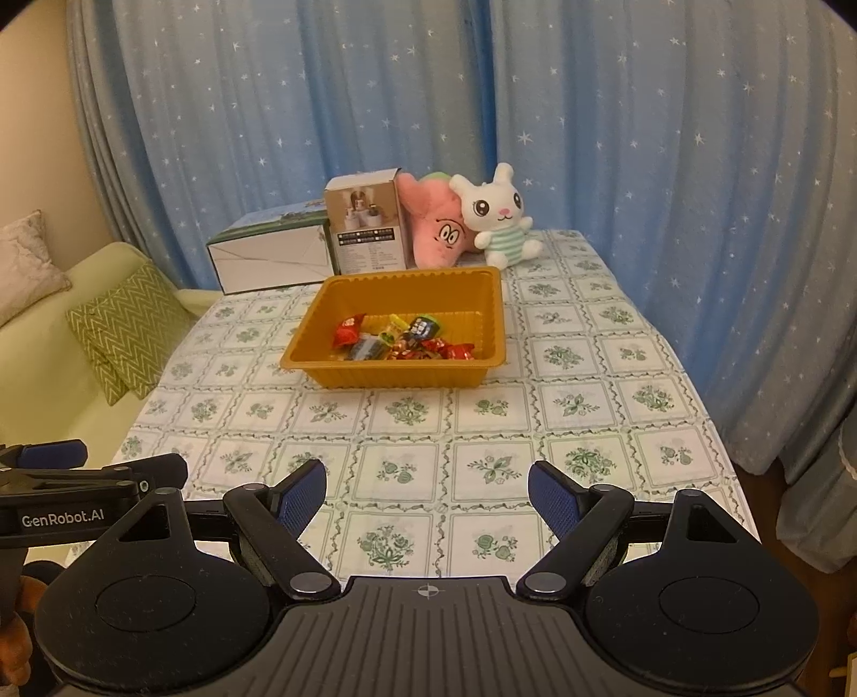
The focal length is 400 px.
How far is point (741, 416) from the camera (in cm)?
100.6
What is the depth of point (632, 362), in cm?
47.8
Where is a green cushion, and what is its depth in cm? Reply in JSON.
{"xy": [138, 323], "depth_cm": 108.5}
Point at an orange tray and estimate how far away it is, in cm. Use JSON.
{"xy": [465, 298], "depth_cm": 58.6}
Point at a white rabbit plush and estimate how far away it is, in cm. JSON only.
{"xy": [492, 209], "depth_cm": 63.6}
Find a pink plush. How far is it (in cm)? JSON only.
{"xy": [438, 231], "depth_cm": 69.1}
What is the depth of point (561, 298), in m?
0.606
